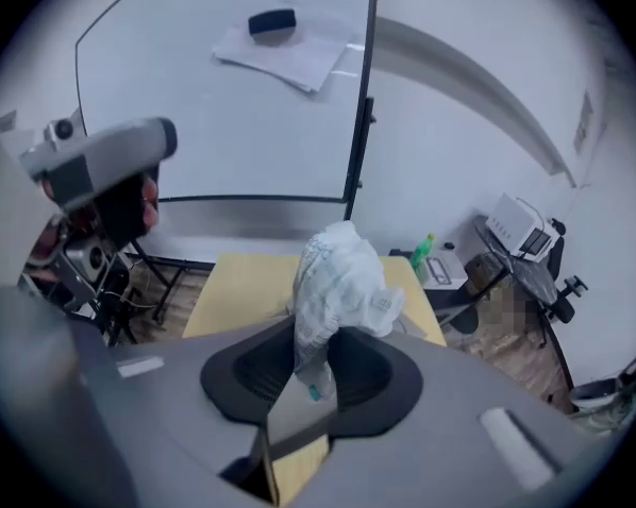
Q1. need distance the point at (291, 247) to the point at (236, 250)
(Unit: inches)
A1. 16.9 in.

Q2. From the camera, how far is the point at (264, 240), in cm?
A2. 107.7 cm.

